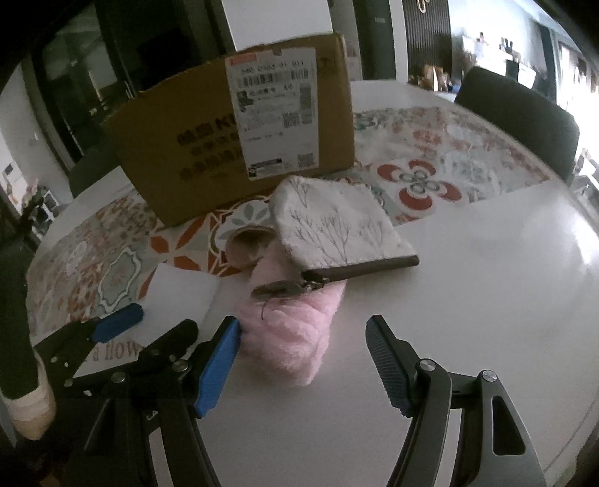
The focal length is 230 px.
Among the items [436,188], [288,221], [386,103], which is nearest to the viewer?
[288,221]

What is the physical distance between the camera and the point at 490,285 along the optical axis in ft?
0.448

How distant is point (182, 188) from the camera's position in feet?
0.677

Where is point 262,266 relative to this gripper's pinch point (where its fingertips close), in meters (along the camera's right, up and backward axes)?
(-0.024, 0.031, -0.004)

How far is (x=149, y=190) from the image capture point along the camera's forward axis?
7.60 inches

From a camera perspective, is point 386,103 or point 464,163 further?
point 386,103

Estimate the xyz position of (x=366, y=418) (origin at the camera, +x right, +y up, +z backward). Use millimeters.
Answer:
(37, -93, -107)

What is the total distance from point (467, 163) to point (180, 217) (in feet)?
1.204

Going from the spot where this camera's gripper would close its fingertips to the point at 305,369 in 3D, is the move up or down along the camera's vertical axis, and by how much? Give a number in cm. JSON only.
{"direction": "down", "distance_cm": 1.9}

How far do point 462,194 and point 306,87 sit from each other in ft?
0.621

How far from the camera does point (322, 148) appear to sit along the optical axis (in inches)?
8.46

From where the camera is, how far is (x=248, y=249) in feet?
0.640

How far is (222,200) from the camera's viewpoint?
0.233 m

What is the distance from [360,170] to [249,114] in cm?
13.6

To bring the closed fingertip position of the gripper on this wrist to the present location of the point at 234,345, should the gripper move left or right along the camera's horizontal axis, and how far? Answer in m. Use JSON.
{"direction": "left", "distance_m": 0.034}

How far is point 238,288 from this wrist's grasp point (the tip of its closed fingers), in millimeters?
71

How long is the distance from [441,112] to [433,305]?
441 mm

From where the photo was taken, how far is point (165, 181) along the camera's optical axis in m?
0.193

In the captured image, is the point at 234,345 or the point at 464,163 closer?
the point at 234,345

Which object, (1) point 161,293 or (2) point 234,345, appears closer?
(2) point 234,345

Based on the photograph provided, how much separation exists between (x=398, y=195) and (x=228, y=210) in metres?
0.177

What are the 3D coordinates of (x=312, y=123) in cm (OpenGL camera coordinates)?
(0.9, 12.6, -19.1)

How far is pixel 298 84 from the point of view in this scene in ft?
0.513

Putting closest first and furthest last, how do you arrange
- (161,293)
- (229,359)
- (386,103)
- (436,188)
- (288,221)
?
(229,359), (288,221), (161,293), (436,188), (386,103)

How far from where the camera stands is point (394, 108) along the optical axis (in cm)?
36.6

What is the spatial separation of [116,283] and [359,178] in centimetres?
30.7

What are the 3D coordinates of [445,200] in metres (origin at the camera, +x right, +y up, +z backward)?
(0.143, 0.058, -0.196)
